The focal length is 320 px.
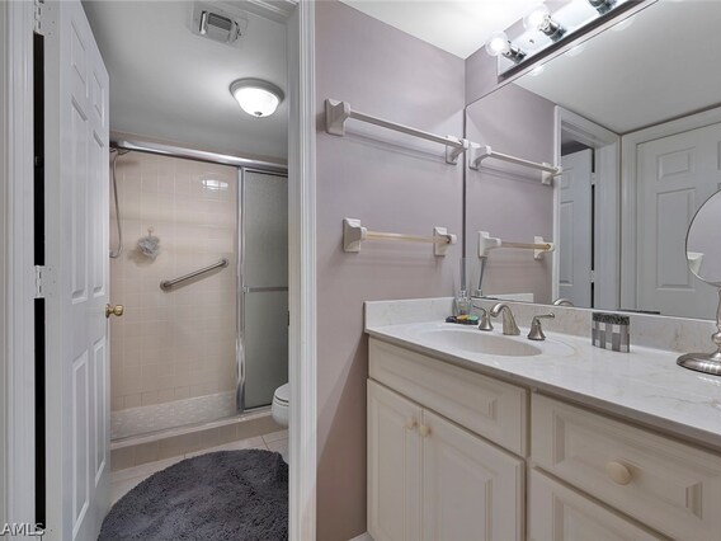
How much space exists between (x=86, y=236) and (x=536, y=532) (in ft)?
5.10

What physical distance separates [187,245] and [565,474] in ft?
8.81

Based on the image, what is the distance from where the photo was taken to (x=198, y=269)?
2586 mm

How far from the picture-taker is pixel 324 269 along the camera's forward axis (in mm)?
1233

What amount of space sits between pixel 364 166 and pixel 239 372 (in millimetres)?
2053

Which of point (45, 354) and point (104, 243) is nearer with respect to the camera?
point (45, 354)

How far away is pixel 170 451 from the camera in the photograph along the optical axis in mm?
2036

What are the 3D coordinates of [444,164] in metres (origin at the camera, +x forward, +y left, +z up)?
(1.54, -0.40, 0.51)

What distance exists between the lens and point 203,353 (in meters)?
2.60

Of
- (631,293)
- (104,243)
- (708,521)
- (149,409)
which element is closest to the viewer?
(708,521)

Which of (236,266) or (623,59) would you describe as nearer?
(623,59)

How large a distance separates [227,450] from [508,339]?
1.87 metres

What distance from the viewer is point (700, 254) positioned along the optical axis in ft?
2.79

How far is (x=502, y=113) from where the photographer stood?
1.50 metres

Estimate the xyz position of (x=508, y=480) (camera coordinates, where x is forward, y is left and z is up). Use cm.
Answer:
(75, -35, -49)

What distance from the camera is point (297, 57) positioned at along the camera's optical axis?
3.93 ft

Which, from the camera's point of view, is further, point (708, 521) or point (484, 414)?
point (484, 414)

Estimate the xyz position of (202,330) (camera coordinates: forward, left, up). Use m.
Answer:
(2.60, 1.28, -0.49)

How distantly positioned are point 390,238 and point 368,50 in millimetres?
804

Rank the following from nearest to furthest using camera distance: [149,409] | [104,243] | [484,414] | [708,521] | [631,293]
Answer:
[708,521]
[484,414]
[631,293]
[104,243]
[149,409]

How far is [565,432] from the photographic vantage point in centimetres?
66

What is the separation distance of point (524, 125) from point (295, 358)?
1.40 m

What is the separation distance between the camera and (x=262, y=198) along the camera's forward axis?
2.75m
